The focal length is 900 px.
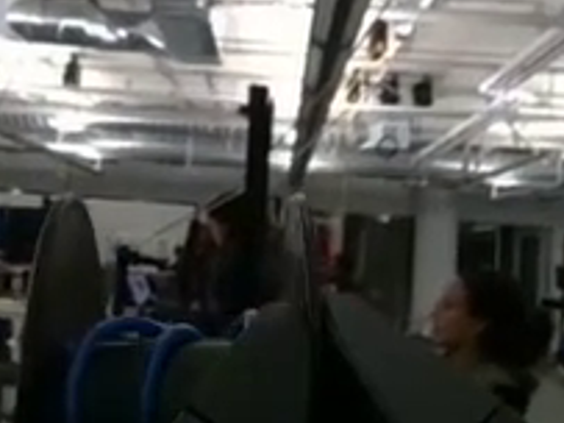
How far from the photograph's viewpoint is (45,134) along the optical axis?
576.9 cm

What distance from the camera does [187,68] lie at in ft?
18.690

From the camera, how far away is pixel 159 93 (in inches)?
228.74

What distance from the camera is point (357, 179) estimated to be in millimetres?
5791

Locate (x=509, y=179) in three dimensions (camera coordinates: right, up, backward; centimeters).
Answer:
(146.0, 21.0, -589.5)

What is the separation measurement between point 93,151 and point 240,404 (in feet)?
19.186

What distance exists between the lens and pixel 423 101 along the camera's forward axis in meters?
5.793

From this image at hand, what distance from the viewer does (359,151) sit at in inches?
228.43

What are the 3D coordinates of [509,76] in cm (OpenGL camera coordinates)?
(140.5, 84.0, -564.5)

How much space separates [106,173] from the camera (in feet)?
18.957

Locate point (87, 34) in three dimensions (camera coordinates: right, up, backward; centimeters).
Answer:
(-116.9, 105.7, -530.4)

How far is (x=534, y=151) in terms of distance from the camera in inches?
231.95

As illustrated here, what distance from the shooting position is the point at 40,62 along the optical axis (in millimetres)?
5725
